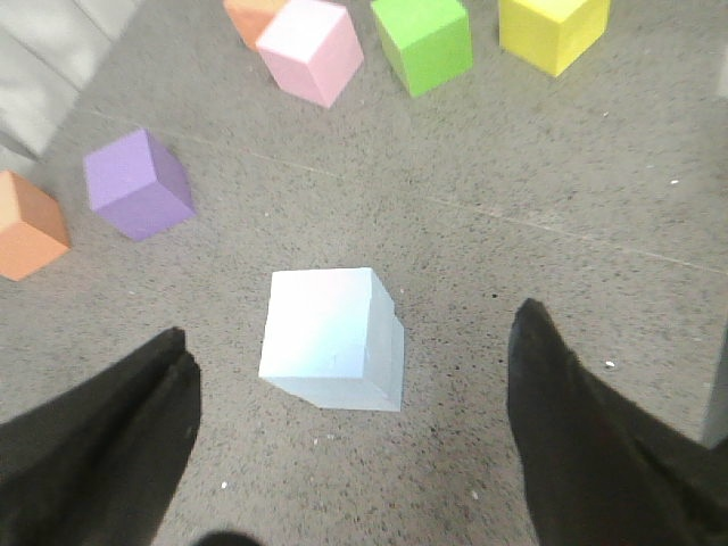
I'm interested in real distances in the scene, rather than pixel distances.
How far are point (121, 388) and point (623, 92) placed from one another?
1.504 feet

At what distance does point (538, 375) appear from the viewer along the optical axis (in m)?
0.100

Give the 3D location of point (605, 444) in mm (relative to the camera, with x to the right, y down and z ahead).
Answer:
(34, 27, 79)

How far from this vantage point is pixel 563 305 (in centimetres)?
38.7

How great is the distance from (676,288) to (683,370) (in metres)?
0.055

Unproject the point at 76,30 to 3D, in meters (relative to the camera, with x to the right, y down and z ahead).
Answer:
(-0.303, -0.229, 0.591)

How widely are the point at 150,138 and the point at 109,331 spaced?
168 mm

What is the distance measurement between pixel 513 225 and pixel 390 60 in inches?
7.70

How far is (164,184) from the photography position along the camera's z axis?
461 millimetres

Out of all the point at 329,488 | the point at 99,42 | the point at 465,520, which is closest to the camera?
the point at 465,520

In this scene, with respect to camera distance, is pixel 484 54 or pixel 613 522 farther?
pixel 484 54

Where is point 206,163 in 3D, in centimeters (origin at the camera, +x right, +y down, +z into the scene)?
(-15.0, -8.0, 52.8)

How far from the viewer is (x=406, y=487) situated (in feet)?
1.190

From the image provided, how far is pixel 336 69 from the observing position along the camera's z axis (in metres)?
0.500

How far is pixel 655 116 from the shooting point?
430 millimetres

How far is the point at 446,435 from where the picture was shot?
37.0cm

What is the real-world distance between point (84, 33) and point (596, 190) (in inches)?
21.24

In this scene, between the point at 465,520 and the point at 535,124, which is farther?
the point at 535,124

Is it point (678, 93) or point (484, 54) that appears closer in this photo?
point (678, 93)

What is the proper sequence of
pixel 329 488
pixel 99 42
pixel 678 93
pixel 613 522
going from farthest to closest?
1. pixel 99 42
2. pixel 678 93
3. pixel 329 488
4. pixel 613 522

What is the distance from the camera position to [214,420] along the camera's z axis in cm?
41.6

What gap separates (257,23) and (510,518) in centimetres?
45.9

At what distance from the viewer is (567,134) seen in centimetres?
44.3
